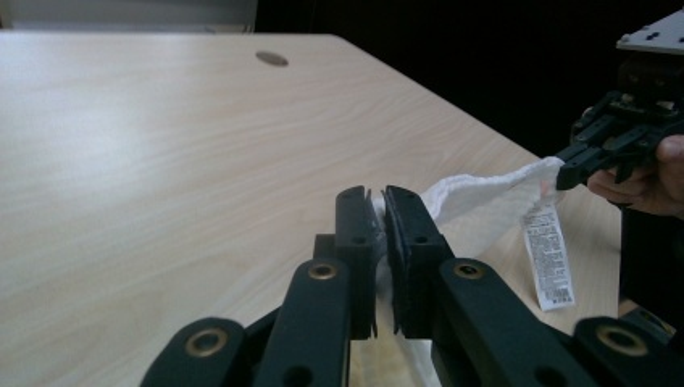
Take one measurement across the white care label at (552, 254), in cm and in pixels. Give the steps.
Actual size ≈ 3.0 cm
Endpoints: (531, 260), (565, 252)
Size in the image = √((565 − 531)² + (260 − 252)²) = 35 px
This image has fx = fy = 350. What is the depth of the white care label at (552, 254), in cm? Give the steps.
Depth = focal length × actual size ÷ size in the image = 350 × 3.0 ÷ 35 = 30.0 cm
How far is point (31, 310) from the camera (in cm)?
17.2
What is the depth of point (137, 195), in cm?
24.6
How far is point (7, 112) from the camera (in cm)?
26.6
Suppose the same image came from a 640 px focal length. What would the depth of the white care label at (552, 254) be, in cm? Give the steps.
Depth = focal length × actual size ÷ size in the image = 640 × 3.0 ÷ 35 = 54.9 cm
